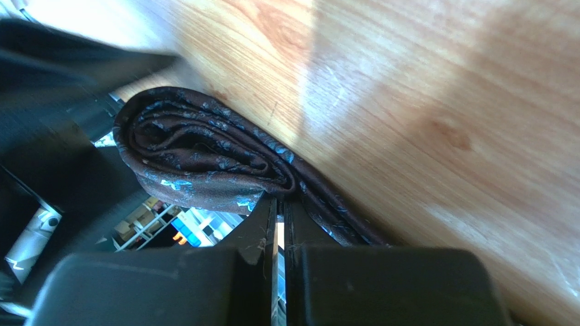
point (510, 193) observed depth	6.4 centimetres
camera distance difference point (111, 173) vs point (207, 57)	5.2 centimetres
farthest of point (45, 261) and point (215, 61)	Point (45, 261)
